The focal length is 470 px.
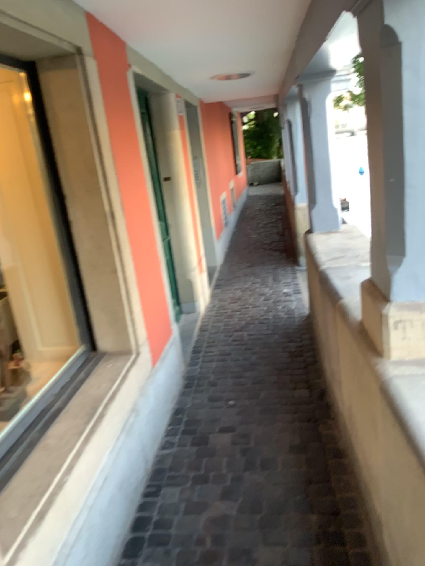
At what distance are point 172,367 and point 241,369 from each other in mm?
501

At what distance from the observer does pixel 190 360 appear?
341 centimetres

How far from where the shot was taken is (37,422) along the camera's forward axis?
177cm

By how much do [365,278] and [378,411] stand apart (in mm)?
878

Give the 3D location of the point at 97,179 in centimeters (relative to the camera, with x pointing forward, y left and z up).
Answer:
(210, 52, 46)

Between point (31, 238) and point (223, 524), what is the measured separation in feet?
5.16

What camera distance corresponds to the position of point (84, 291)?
2252 millimetres

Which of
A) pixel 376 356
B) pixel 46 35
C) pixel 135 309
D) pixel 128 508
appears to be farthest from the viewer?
pixel 135 309

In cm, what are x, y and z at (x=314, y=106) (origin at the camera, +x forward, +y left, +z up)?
(337, -73, 126)

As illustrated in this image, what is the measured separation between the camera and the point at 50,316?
7.93 feet

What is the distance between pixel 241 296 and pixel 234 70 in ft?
6.77

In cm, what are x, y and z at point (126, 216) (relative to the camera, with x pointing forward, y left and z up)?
(234, 43, 32)

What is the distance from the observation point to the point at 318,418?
8.26ft

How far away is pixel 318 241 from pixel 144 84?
5.73ft

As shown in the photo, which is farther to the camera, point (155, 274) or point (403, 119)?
point (155, 274)

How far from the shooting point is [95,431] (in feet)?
5.84

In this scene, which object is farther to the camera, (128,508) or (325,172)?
(325,172)

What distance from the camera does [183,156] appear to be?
434cm

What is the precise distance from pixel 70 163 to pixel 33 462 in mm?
1235

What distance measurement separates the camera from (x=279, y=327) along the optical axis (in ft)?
12.6

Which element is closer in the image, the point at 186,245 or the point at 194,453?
the point at 194,453

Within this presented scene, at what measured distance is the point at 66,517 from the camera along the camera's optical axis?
1487 millimetres

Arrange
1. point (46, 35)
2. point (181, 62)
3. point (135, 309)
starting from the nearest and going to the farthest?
1. point (46, 35)
2. point (135, 309)
3. point (181, 62)
